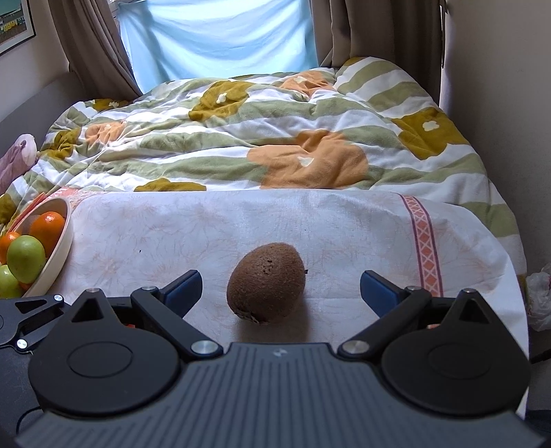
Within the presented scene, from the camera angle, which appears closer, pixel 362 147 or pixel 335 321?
pixel 335 321

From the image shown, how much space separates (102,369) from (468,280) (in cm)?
21.7

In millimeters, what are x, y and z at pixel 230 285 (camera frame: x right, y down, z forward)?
(-32, 49, 165)

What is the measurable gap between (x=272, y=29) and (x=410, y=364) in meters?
1.45

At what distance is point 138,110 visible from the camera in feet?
3.56

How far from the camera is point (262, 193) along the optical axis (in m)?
0.27

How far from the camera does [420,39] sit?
0.84 metres

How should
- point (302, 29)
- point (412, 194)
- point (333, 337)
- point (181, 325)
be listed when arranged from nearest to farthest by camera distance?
point (181, 325) < point (333, 337) < point (412, 194) < point (302, 29)

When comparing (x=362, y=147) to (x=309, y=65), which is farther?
(x=309, y=65)

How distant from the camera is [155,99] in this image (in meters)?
1.08

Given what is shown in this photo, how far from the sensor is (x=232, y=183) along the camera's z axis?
56.9cm

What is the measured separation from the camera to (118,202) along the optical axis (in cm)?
30.0

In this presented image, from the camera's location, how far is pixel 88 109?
106.5cm

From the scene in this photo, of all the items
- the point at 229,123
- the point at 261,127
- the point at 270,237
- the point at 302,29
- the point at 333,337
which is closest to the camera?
the point at 333,337

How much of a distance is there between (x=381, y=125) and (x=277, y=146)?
0.28 meters

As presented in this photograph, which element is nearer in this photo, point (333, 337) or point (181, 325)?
point (181, 325)

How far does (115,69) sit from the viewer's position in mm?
1134

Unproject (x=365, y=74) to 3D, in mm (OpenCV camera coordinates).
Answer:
(319, -503, 809)

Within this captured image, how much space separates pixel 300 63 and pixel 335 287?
1.35m

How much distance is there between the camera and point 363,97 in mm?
805

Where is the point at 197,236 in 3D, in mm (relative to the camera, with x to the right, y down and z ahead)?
(-78, 23, 239)

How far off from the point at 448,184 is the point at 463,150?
0.14m

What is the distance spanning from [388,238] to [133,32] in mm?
1764
